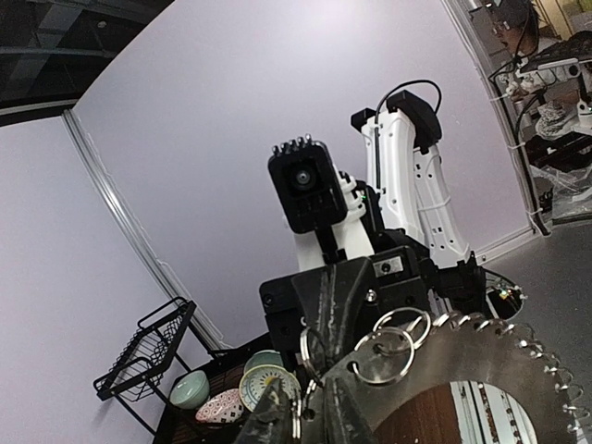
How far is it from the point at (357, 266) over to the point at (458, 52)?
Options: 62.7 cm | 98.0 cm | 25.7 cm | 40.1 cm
62.7 cm
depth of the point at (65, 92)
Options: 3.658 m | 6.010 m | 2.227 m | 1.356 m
2.227 m
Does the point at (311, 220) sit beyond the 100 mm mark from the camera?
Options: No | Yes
Yes
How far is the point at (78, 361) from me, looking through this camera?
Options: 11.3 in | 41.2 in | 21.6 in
21.6 in
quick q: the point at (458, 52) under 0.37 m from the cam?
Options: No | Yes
No
